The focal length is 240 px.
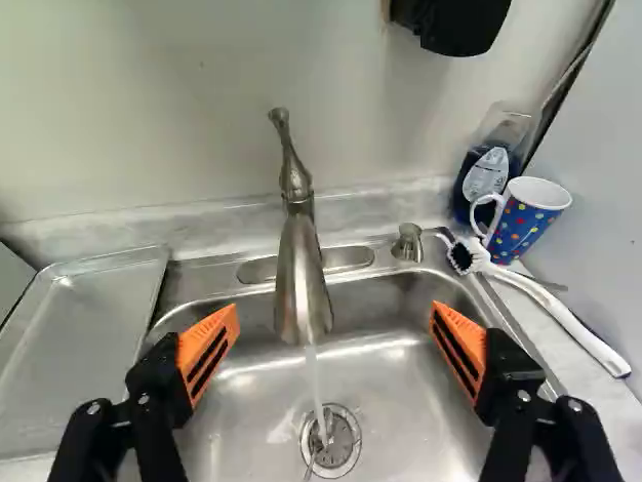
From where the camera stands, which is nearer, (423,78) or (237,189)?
(423,78)

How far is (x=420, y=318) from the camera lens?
1.660 feet

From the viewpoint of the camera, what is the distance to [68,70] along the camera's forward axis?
0.299 m

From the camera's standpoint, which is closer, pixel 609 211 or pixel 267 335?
pixel 609 211

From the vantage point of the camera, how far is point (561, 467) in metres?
0.083

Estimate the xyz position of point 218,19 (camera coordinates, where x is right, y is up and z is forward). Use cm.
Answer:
(-12.0, 26.1, 30.0)

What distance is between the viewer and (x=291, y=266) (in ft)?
0.687

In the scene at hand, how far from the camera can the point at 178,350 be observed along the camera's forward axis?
0.416 feet

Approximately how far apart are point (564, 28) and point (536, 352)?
476mm

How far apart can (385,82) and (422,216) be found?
275 mm

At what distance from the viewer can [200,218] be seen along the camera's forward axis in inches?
18.22

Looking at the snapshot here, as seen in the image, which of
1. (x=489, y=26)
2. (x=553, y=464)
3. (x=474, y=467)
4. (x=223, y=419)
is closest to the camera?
(x=553, y=464)

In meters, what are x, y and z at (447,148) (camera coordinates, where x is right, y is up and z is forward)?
(0.241, 0.175, 0.461)

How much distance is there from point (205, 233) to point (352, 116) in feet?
1.112

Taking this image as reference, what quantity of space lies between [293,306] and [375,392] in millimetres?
412

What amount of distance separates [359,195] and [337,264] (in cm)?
14.2

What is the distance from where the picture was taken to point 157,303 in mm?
424

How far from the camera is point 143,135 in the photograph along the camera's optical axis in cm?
37.6

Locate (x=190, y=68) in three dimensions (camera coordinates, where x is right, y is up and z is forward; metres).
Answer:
(-0.168, 0.222, 0.330)

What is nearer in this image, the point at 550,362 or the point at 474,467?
the point at 550,362

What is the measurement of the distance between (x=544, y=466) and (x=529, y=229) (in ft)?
1.066

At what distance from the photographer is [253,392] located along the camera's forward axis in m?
0.495

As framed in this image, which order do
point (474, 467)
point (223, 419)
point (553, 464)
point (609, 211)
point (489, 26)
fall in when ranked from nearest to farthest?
point (553, 464) < point (489, 26) < point (609, 211) < point (474, 467) < point (223, 419)
